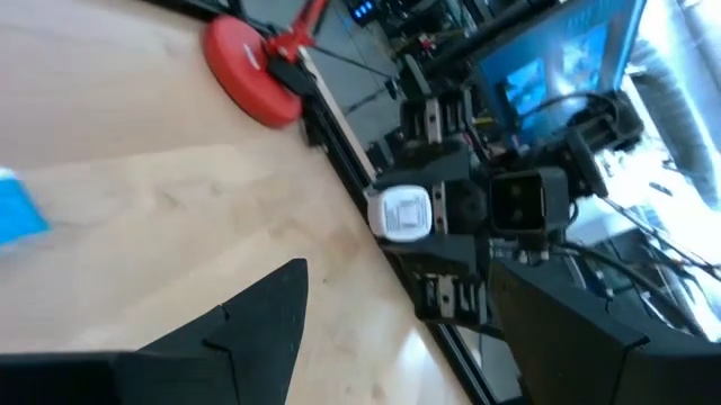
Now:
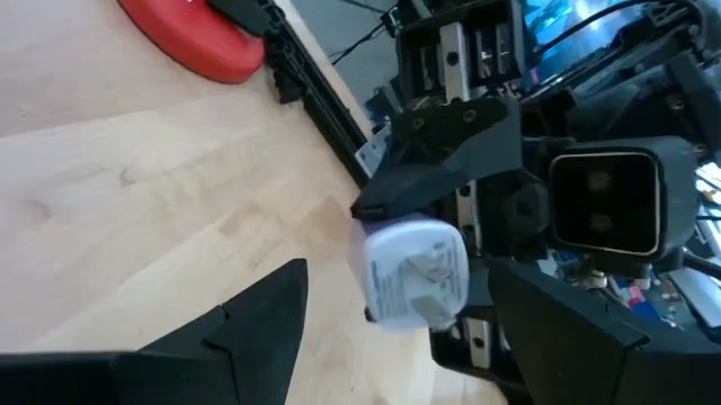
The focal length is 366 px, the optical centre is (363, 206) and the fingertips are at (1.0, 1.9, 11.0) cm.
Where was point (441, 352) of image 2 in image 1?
[421, 313]
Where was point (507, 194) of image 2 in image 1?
[463, 198]
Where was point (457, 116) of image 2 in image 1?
[432, 149]
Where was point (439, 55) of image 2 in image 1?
[425, 117]
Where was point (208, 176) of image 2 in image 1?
[264, 194]
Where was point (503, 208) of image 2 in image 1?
[460, 208]
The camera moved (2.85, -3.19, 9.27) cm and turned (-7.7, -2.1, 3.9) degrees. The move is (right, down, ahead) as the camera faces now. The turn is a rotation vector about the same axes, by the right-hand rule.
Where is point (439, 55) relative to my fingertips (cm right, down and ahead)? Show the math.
In image 1: (425, 117)
Lens distortion: small
With the camera's turn undone = (425, 117) rotated by (7.7, 2.1, -3.9) degrees = (434, 57)
Disparity in x = 434 - 439 = -5 px, too small to triangulate
Estimated depth ≈ 17.0 cm
Right of the camera = (x - centre x) · depth / focal length = (439 - 363) · 17.0 / 366 = 3.5 cm
Down from the camera = (y - centre y) · depth / focal length = (55 - 206) · 17.0 / 366 = -7.0 cm
Offset = (right, down, depth) - fingertips = (3.5, -7.0, 17.0) - (1.0, 1.9, 11.0) = (2.5, -8.9, 6.0) cm
Would the fingertips close on that exact spot? no
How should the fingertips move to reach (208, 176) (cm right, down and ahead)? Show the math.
In image 1: (264, 194)
Lens distortion: small
With the camera's turn undone = (264, 194) rotated by (7.7, 2.1, -3.9) degrees = (275, 151)
Disparity in x = 275 - 208 = 67 px
Pixels from centre = 275 - 363 = -88 px
Depth = (focal length · move right - pixels from centre · move ahead) / disparity = (366 · 2.85 - (-88) · 9.27) / 67 = (1043.1 - (-815.76)) / 67 = 1858.86 / 67 = 27.7 cm
Right of the camera = (x - centre x) · depth / focal length = (208 - 363) · 27.7 / 366 = -11.7 cm
Down from the camera = (y - centre y) · depth / focal length = (176 - 206) · 27.7 / 366 = -2.3 cm
Offset = (right, down, depth) - fingertips = (-11.7, -2.3, 27.7) - (1.0, 1.9, 11.0) = (-12.7, -4.2, 16.7) cm
Would the fingertips close on that exact spot? no
